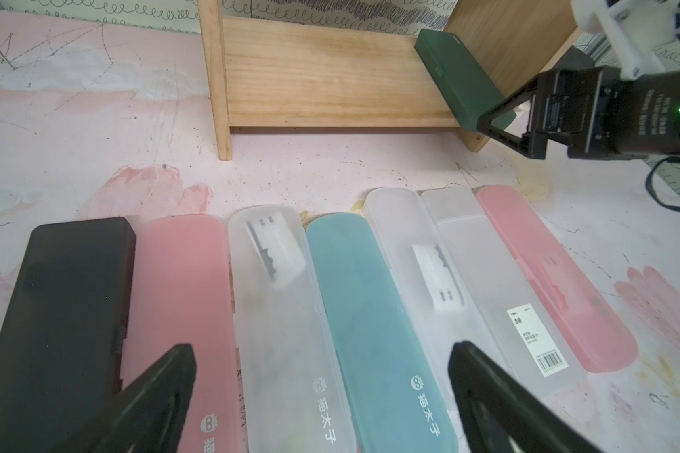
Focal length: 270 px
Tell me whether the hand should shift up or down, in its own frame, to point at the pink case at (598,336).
down

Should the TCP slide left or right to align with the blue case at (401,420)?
right

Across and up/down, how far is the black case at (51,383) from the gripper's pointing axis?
left: 17.7cm; down: 9.0cm

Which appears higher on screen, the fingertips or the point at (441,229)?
the point at (441,229)

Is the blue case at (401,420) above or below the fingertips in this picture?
below

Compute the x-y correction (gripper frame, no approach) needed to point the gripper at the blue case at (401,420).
right: 6.1cm; down: 14.5cm

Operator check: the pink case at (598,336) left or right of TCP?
right

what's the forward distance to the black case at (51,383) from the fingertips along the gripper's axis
about 4.6cm

